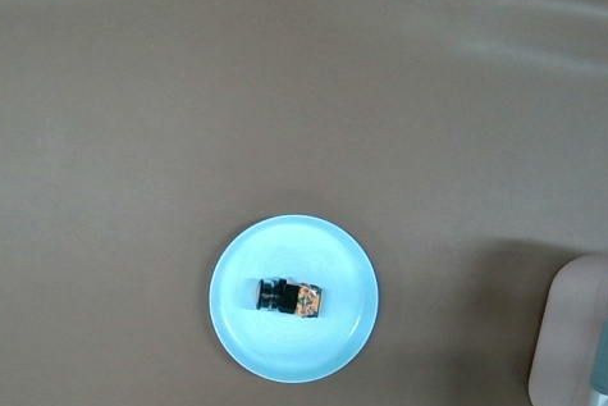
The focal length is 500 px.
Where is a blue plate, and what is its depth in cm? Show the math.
Position in the image: (305, 250)
Edges: (210, 299), (378, 299)
Size in the image = 378 − 210 = 168 px
Actual size ≈ 18.6 cm
Distance = focal length × actual size ÷ size in the image = 500 × 18.6 ÷ 168 = 55.4 cm
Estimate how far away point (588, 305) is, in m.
0.471
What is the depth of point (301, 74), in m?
0.556
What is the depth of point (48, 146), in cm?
55.7
